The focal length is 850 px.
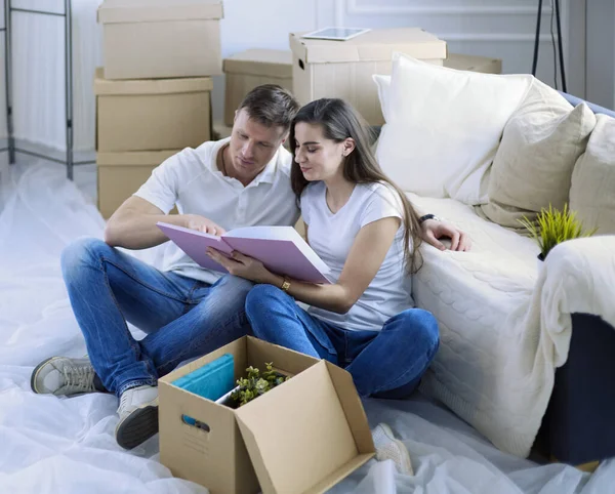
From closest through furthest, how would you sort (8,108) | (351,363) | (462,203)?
(351,363), (462,203), (8,108)

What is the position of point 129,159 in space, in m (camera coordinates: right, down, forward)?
(-0.71, -0.35, 3.37)

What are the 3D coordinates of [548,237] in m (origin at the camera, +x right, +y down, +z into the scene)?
(0.47, -0.02, 1.63)

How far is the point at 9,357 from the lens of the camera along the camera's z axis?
2.12 metres

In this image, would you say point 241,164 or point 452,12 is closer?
point 241,164

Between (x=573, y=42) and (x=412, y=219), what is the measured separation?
2.17 m

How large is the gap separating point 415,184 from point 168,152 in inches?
52.2

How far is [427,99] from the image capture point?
8.08 ft

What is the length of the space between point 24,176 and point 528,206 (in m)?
2.49

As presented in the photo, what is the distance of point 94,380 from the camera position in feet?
6.43

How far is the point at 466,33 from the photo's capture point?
377 centimetres

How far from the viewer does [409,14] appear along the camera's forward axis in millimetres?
3787

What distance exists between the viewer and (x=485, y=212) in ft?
7.39

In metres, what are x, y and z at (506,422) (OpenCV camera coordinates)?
(0.39, 0.35, 1.66)

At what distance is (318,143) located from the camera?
6.01ft

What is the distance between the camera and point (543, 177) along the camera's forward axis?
2025mm

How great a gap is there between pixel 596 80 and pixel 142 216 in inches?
93.6

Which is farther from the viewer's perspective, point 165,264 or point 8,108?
point 8,108

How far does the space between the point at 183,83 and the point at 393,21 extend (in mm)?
1052

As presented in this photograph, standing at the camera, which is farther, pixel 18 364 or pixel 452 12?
pixel 452 12

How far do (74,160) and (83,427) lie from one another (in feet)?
8.07

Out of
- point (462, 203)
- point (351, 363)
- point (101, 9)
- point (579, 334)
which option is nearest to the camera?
point (579, 334)

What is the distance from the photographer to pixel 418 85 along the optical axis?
2.49 metres
